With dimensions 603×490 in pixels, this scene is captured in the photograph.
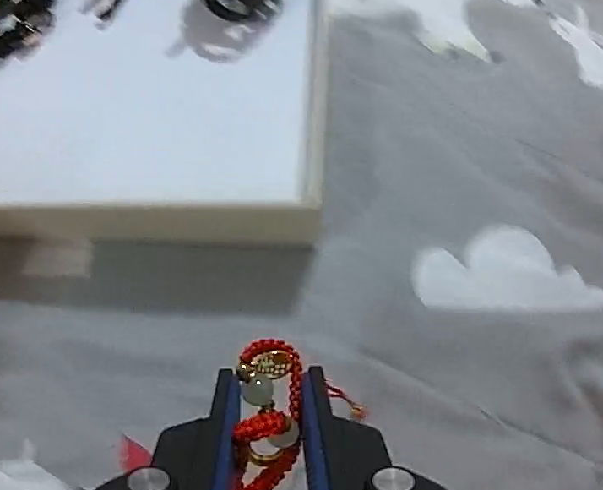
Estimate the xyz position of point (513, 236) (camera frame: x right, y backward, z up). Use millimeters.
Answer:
(87, -202, 4)

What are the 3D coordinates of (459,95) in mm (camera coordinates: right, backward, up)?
(75, -232, 70)

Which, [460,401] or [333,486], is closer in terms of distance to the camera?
[333,486]

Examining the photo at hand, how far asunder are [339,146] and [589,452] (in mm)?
164

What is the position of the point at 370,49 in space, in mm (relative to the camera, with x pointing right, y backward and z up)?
(35, -247, 98)

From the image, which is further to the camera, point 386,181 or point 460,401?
point 386,181

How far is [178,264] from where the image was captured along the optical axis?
20.5cm

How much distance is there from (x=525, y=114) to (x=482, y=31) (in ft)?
0.186

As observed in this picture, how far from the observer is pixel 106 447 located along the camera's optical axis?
17.5 cm

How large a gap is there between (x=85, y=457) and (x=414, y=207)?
0.164m

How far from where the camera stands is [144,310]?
0.650 feet

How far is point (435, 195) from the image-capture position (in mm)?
212

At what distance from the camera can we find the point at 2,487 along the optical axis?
6.60 inches

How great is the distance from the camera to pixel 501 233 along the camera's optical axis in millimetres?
203

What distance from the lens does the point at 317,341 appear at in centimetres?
19.0

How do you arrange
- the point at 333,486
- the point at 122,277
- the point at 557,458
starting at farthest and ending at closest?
the point at 122,277, the point at 557,458, the point at 333,486

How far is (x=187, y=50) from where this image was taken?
0.255 meters

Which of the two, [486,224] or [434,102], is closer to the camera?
[486,224]

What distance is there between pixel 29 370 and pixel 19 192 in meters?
0.090

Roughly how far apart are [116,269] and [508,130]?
0.184 metres

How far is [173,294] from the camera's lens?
200 mm

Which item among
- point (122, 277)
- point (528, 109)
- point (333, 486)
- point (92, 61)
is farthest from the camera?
point (92, 61)

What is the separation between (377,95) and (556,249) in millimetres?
106
